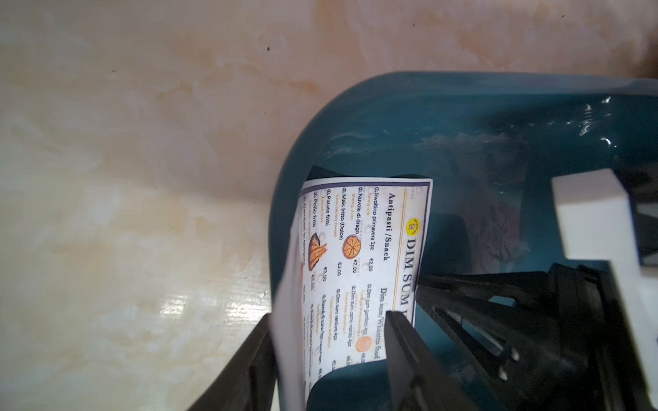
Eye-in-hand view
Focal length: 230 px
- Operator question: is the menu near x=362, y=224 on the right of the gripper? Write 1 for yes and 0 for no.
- 1
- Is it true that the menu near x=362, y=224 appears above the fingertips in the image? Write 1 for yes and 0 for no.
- 1
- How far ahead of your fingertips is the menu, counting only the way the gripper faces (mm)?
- 71 mm
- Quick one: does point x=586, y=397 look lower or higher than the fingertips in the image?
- lower
